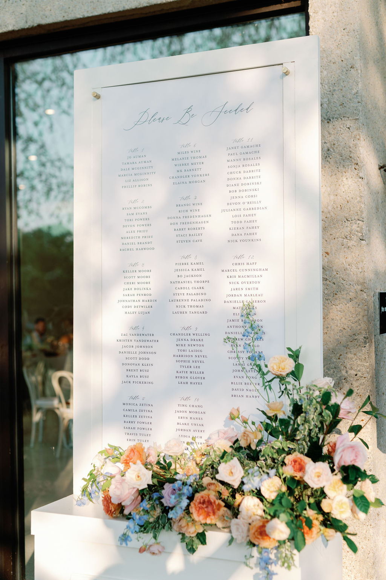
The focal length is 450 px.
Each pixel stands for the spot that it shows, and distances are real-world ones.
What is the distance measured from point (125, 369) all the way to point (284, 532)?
754 mm

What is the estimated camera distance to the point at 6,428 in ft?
7.47

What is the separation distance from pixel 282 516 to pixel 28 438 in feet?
5.62

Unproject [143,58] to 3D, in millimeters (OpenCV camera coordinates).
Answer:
(-234, -1095, 2146)

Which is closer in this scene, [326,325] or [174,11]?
[326,325]

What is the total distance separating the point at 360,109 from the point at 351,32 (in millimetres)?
290

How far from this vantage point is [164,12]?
201 centimetres

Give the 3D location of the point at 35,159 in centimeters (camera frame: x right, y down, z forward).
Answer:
(-84, -70, 242)

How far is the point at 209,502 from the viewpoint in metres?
1.15

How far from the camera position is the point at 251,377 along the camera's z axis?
1415mm

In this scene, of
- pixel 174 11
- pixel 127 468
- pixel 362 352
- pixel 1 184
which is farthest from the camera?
pixel 1 184

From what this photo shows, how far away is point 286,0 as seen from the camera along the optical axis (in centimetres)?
189

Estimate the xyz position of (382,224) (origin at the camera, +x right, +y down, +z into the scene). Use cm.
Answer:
(77, -26, 184)

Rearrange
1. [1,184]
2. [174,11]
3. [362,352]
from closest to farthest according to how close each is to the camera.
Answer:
[362,352]
[174,11]
[1,184]

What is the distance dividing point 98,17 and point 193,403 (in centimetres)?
175

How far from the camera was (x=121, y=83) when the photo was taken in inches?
64.2

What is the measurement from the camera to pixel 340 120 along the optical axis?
1660 millimetres

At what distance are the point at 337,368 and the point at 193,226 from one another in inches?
28.5

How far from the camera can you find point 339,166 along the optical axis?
1.65 meters

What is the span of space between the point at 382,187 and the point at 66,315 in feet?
5.38

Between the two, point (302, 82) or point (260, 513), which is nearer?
point (260, 513)

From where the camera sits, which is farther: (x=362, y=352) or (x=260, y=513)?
(x=362, y=352)

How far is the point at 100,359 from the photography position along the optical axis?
1.61m
